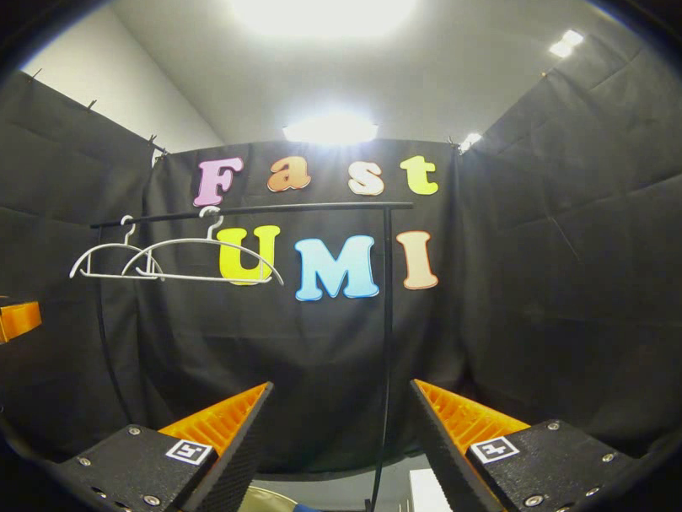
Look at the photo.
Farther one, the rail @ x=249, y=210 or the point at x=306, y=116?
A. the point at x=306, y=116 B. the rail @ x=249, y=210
A
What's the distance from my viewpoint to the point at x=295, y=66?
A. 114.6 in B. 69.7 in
B
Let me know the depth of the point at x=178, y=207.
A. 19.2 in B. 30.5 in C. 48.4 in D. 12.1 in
C
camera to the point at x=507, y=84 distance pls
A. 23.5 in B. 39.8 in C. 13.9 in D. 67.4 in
D
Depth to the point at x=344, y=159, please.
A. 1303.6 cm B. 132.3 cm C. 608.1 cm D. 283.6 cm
B
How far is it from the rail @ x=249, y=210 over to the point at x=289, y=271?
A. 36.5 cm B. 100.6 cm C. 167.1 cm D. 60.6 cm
D
